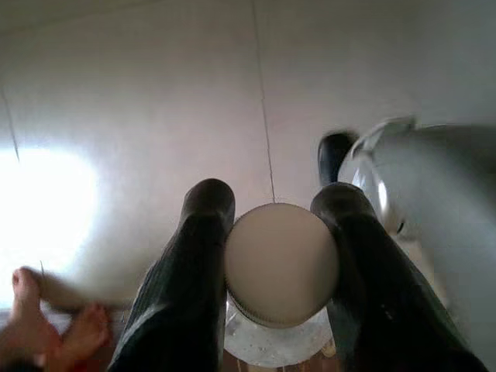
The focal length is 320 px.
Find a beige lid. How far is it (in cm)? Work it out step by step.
Position in the image: (281, 253)
Endpoints: (281, 204), (281, 327)
Span in pixels = 327 - 204 = 123 px
True span ≈ 3.0 cm
Depth = focal length · true span / span in pixels = 320 · 3.0 / 123 = 7.8 cm
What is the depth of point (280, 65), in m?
0.599
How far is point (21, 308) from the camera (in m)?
0.646
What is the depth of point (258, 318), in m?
0.071
